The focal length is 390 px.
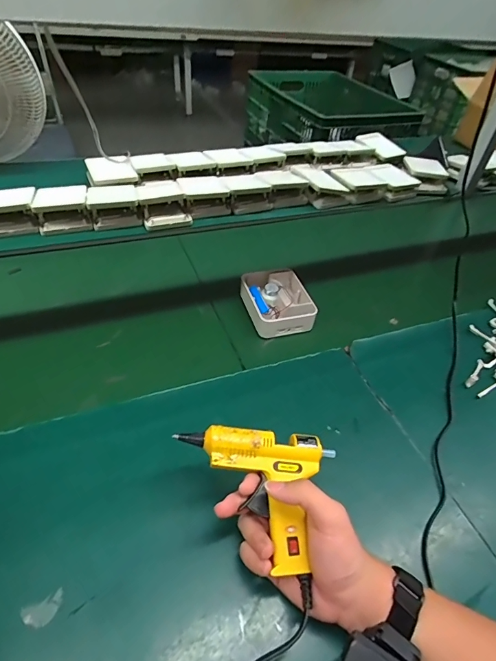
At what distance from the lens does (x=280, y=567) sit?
0.34 m

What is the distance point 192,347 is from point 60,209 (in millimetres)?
429

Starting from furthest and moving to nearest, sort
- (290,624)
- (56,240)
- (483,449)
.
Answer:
(56,240), (483,449), (290,624)

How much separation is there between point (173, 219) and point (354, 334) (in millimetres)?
443

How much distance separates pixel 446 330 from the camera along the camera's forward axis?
63.7 centimetres

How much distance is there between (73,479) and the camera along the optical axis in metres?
0.43

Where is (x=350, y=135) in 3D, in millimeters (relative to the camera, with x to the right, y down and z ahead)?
(397, -753, 1506)

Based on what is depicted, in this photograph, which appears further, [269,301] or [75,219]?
[75,219]

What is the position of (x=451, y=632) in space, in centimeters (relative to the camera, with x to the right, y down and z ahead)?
(16.6, 24.6, 31.8)

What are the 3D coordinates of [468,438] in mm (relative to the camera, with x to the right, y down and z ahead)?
(290, 141, 511)

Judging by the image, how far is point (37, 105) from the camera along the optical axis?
2.930ft

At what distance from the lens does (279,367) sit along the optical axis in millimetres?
570

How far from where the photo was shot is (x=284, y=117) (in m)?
1.51

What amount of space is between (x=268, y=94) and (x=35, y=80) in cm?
97.8

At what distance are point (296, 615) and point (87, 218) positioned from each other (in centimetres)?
75.2

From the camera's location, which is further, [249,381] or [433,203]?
[433,203]

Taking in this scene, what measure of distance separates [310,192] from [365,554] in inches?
31.79

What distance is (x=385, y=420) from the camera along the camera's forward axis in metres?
0.52

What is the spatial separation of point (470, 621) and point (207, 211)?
0.81 m

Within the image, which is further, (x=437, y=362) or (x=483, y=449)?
(x=437, y=362)

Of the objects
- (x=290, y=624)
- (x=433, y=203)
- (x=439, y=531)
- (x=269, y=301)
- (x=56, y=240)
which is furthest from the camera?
(x=433, y=203)

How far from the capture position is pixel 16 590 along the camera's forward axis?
0.36 m

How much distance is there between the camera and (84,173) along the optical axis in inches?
36.58
